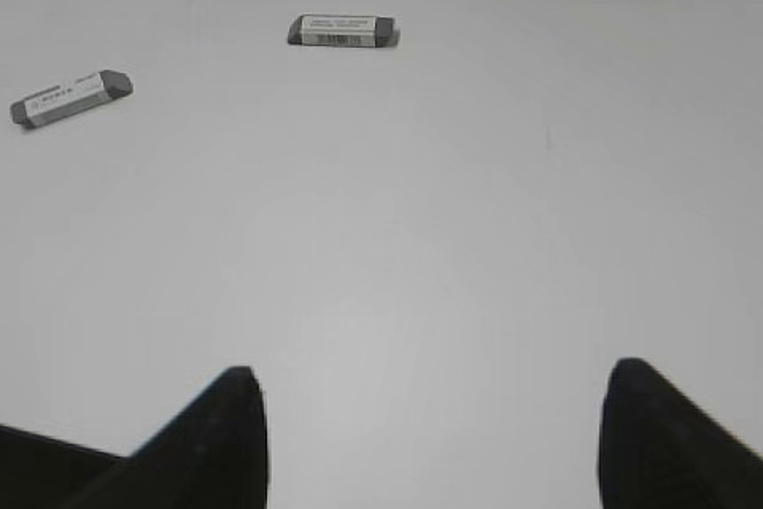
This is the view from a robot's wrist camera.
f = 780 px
how far is the eraser at (99, 88) in front of gripper along the direction its pointing -> About 350mm
Should the hand be moved left or right to match up with the eraser at (99, 88)? -> Left
